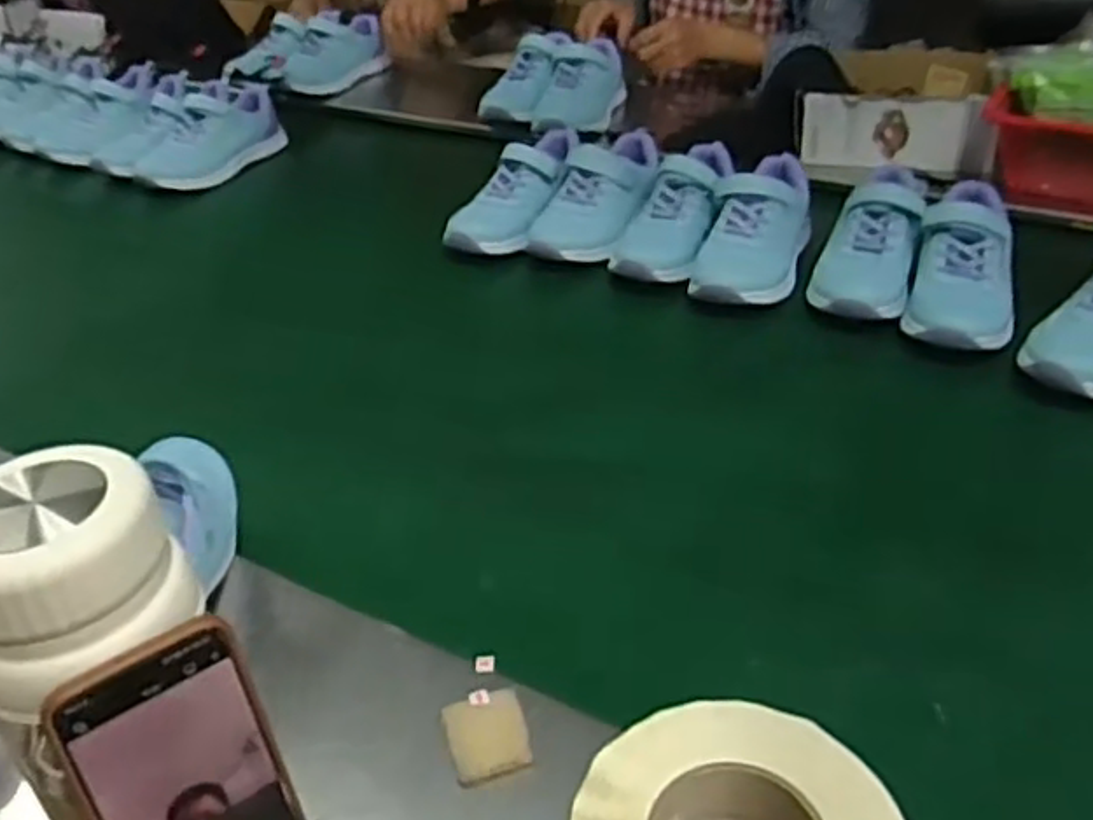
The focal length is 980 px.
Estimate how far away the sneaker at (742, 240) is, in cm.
100.9
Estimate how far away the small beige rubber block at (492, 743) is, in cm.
54.3
